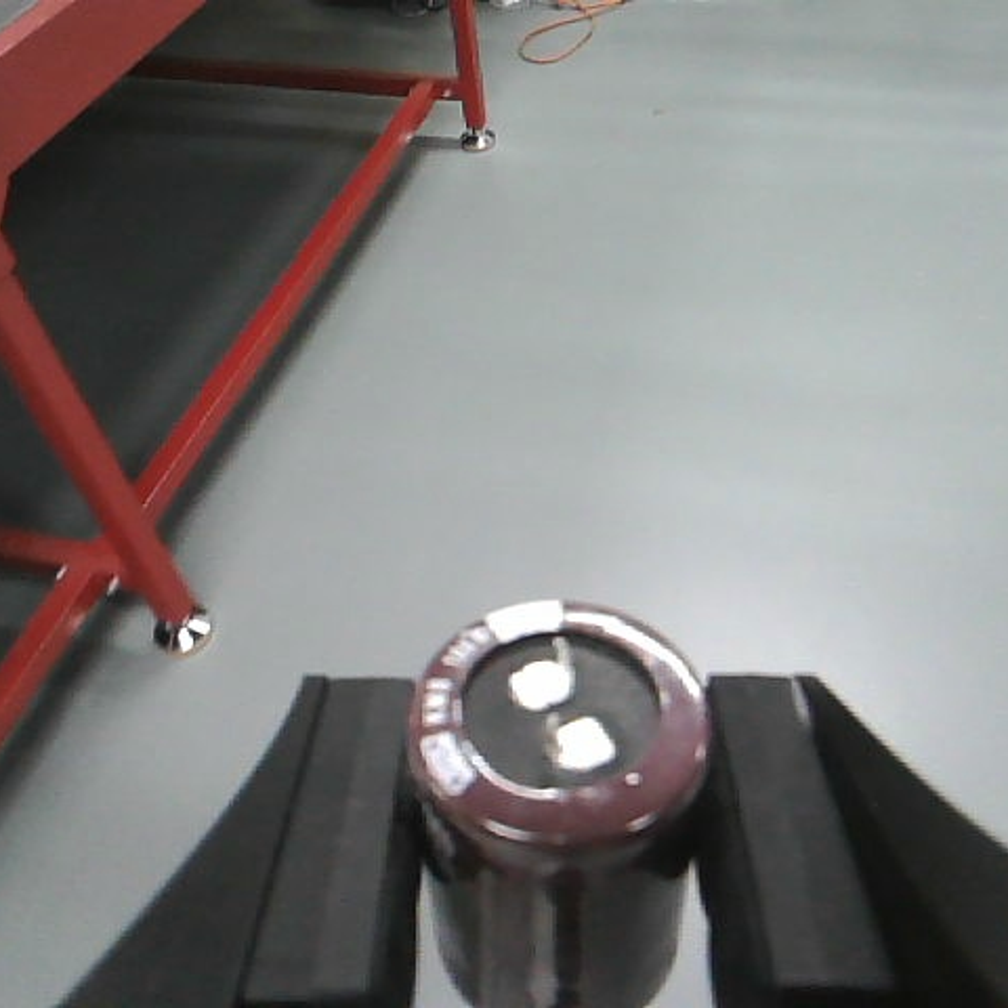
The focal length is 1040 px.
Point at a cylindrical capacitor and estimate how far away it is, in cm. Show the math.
Pixel: (561, 715)
Endpoints: (425, 804), (689, 804)
Apparent size = 689 - 425 = 264 px
Real size ≈ 3.0 cm
Depth = focal length · real size / apparent size = 1040 · 3.0 / 264 = 11.8 cm
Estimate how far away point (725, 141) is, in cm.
217.9
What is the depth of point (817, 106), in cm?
224.6
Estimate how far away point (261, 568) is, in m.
1.50
